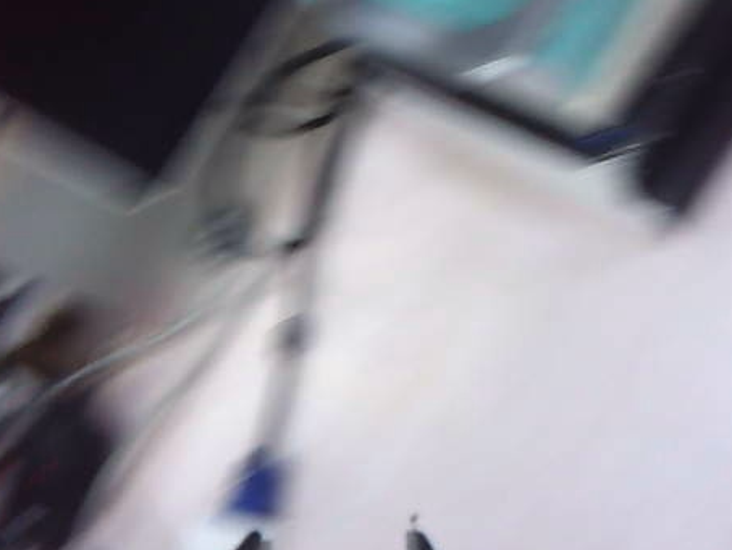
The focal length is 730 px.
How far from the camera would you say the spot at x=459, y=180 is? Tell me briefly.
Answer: Measured from the camera, the spot at x=459, y=180 is 17.1 in away.
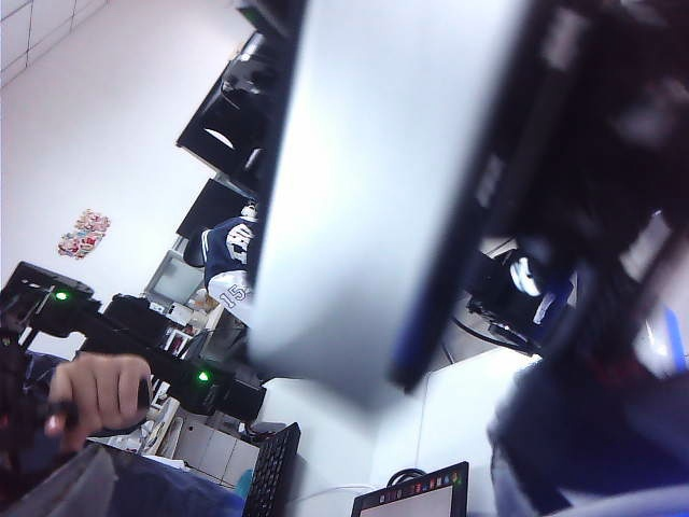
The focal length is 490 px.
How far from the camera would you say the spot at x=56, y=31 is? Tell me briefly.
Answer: Measured from the camera, the spot at x=56, y=31 is 134.9 in away.
